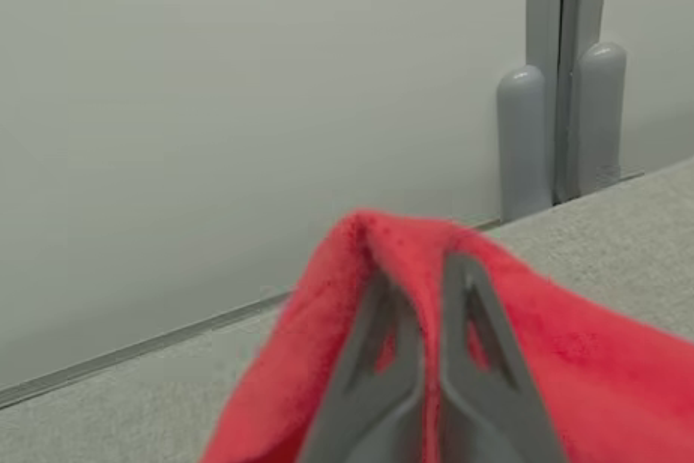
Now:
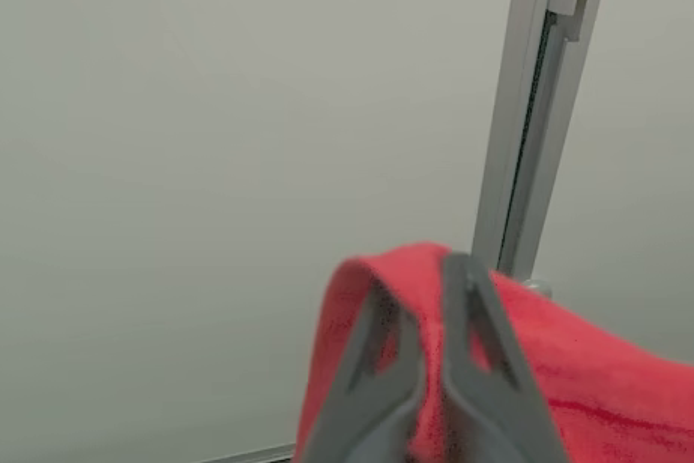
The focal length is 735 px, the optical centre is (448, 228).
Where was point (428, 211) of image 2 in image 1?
out of view
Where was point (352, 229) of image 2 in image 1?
[388, 21]
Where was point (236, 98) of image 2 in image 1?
out of view
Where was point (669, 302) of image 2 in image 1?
out of view
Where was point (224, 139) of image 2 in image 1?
out of view
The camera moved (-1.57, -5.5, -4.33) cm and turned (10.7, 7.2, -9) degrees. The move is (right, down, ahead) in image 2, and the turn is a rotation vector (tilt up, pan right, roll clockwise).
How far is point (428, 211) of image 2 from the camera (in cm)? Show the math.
In image 1: out of view, so can't triangulate
Estimated depth: about 54.9 cm
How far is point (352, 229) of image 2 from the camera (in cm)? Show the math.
In image 1: (388, 21)
Lens distortion: small
Without the rotation = (388, 21) rotated by (-10.7, -7.2, 9) degrees = (320, 147)
Disparity in y = 147 - 229 = -82 px
Pixels from centre = 147 - 228 = -81 px
Depth = (focal length * move down - pixels from centre * move ahead) / disparity = (735 * (-5.5) - (-81) * (-4.33)) / (-82) = (-4042.5 - 350.73) / (-82) = -4393.23 / (-82) = 53.6 cm
